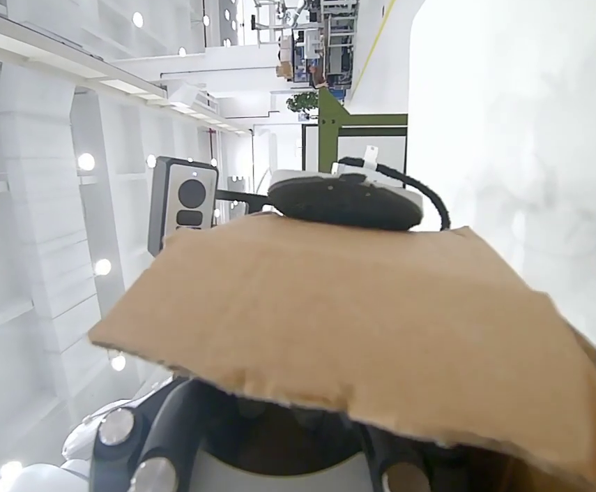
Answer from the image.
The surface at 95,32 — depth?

I'd estimate 3975 mm.

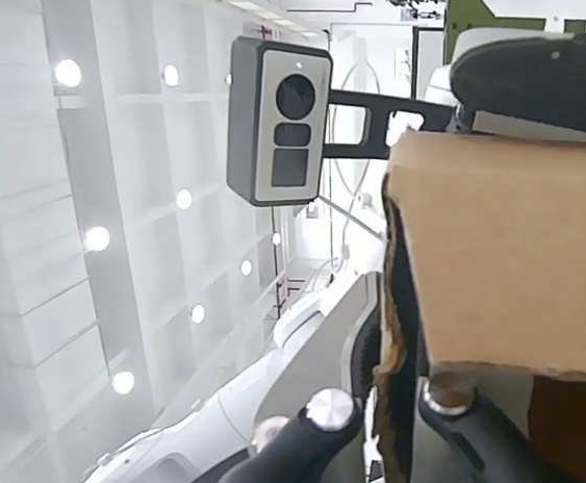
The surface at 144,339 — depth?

I'd estimate 5144 mm.

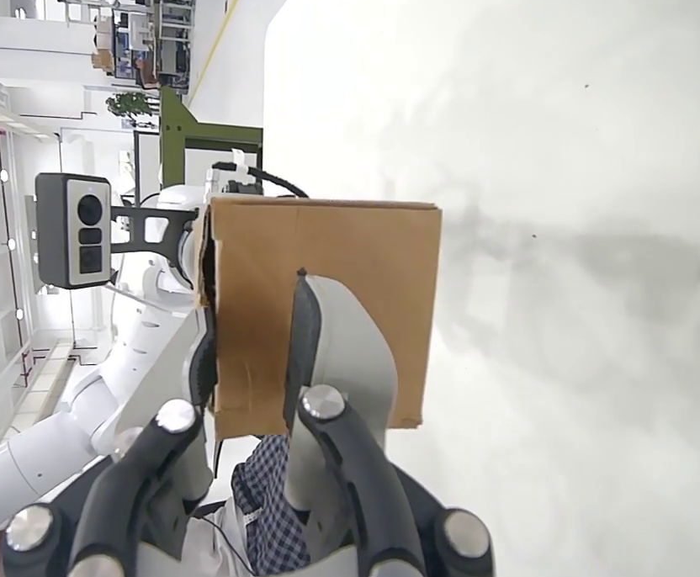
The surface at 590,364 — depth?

I'd estimate 220 mm.

